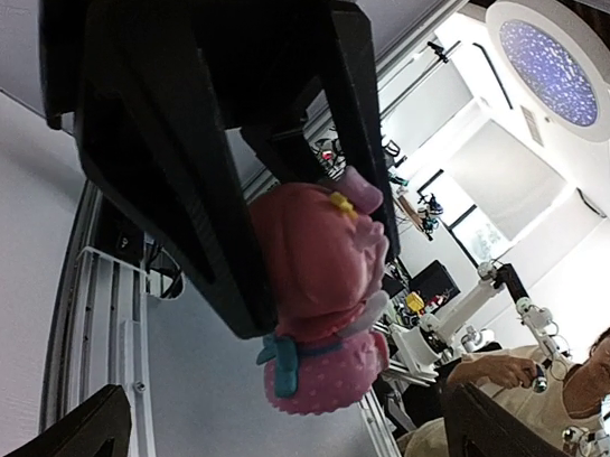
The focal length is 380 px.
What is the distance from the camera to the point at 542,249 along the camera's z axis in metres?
4.296

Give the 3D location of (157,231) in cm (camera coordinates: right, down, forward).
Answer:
(-3.8, 0.1, 9.2)

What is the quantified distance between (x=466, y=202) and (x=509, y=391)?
16.261 ft

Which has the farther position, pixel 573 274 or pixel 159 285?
pixel 573 274

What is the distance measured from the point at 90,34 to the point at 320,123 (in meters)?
0.667

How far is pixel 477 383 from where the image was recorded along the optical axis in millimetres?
797

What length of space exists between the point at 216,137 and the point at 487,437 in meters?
0.090

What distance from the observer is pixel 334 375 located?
87 mm

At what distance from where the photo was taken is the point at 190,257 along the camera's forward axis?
89 millimetres

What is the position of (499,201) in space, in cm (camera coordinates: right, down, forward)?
(275.6, -36.9, 491.9)

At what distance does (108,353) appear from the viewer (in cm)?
34.5

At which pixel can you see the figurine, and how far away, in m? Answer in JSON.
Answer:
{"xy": [317, 290], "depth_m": 0.077}

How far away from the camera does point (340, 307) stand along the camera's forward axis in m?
0.078

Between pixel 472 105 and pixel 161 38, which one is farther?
pixel 472 105

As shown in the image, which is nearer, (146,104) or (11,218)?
(146,104)

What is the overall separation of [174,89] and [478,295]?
972 millimetres

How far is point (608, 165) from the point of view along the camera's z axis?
3141 mm

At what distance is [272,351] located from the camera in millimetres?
90
